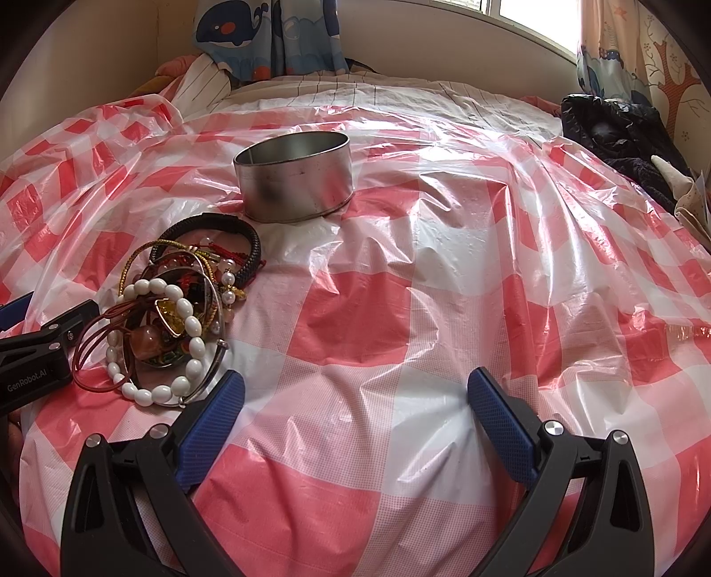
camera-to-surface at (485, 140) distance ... 14.1 in
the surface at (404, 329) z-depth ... 5.1 in
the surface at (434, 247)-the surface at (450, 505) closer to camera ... the surface at (450, 505)
